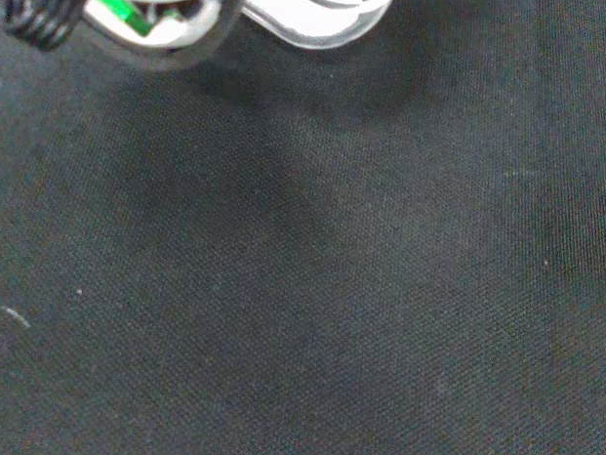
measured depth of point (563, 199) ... 132 mm
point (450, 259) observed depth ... 122 mm
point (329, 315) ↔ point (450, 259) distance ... 29 mm
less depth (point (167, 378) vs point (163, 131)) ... Point (167, 378)
